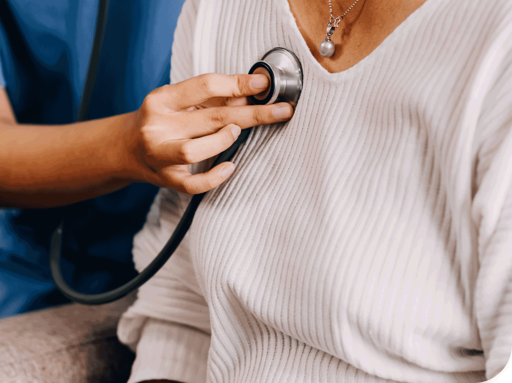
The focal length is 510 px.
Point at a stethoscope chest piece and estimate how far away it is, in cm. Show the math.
Location: (279, 77)
Endpoints: (277, 102), (281, 47)
Size in pixels = √((281 − 277)² + (102 − 47)²) = 55 px
Real size ≈ 4.3 cm
Depth = focal length × real size / size in pixels = 510 × 4.3 / 55 = 39.9 cm
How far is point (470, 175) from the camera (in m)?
0.309
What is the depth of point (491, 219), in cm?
29.6
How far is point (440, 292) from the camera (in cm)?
32.6
